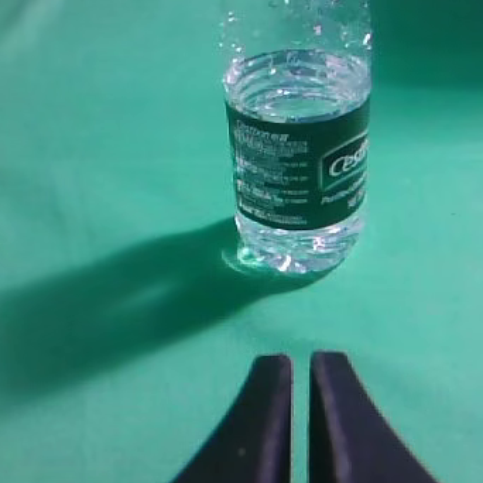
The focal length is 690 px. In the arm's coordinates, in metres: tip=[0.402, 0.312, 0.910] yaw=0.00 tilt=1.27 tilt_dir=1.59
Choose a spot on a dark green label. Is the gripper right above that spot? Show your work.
Dark green label: at (298, 173)
Spot straight below the gripper: below the image
Error right in the image ≈ -0.003 m
Error up in the image ≈ 0.157 m
Image right, in the arm's axes = (cos(yaw), sin(yaw)) = (cos(0.00), sin(0.00)) = (1.000, 0.000)
Image up, in the arm's axes = (-sin(yaw), cos(yaw)) = (0.000, 1.000)
Move = error right * image right + error up * image up = -0.003 * (1.000, 0.000) + 0.157 * (0.000, 1.000) = (-0.003, 0.157) m
Goal = tip + move = (0.402, 0.312) + (-0.003, 0.157) = (0.399, 0.469) m
Length of the move = sqrt((-0.003)^2 + 0.157^2) = 0.157 m
Lined up (within 0.02 m)? 0.157 >= 0.02, so no
